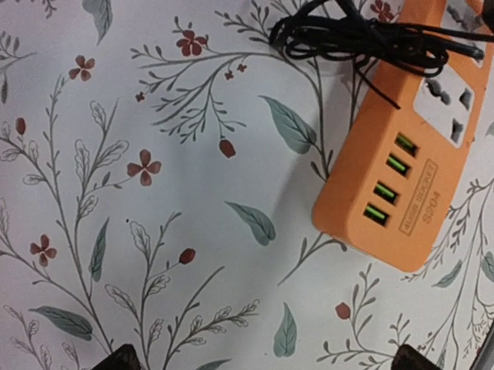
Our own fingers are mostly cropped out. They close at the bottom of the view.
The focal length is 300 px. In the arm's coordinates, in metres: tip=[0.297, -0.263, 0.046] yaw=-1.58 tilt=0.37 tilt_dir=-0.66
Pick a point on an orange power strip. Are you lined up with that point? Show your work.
Orange power strip: pixel (385, 198)
Going straight down, the gripper lands at: (243, 308)
Error right in the image ≈ 0.053 m
Error up in the image ≈ 0.053 m
Image right, in the arm's axes = (cos(yaw), sin(yaw)) = (cos(-1.58), sin(-1.58)) = (-0.009, -1.000)
Image up, in the arm's axes = (-sin(yaw), cos(yaw)) = (1.000, -0.009)
Move = error right × image right + error up × image up = 0.053 × (-0.009, -1.000) + 0.053 × (1.000, -0.009) = (0.053, -0.053) m
Goal = tip + move = (0.297, -0.263) + (0.053, -0.053) = (0.350, -0.316) m
Distance to move = √(0.053² + (-0.053)²) = 0.075 m
Lined up (within 0.02 m)? 0.075 ≥ 0.02, so no
